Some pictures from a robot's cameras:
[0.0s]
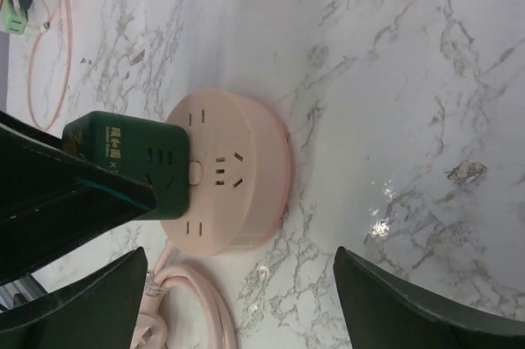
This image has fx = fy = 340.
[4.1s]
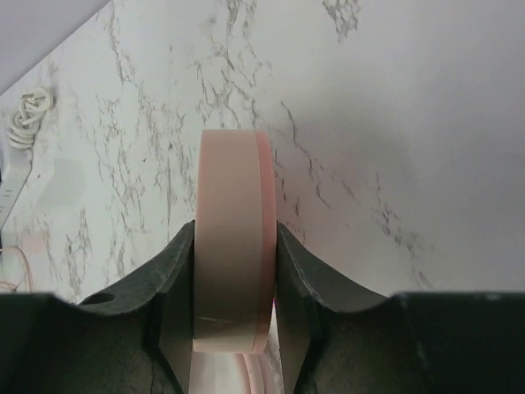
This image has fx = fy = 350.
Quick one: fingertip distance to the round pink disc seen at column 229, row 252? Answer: approx. 3.1 cm
